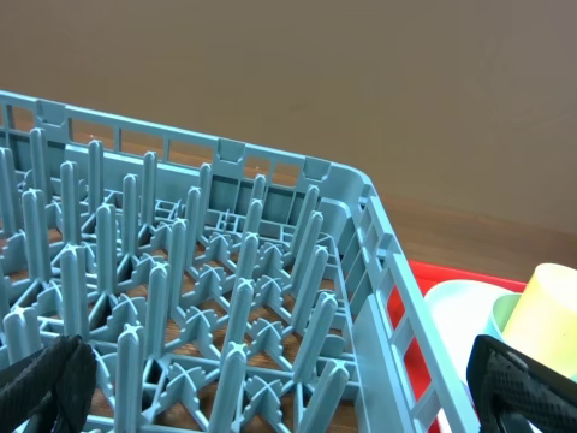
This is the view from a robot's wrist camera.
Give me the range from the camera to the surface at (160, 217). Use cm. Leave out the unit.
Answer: 39.1
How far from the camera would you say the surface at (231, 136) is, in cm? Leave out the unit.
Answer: 57.0
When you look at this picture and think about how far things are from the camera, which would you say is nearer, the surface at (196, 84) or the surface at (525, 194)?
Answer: surface at (196, 84)
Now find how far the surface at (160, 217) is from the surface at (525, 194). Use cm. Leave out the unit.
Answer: 56.5
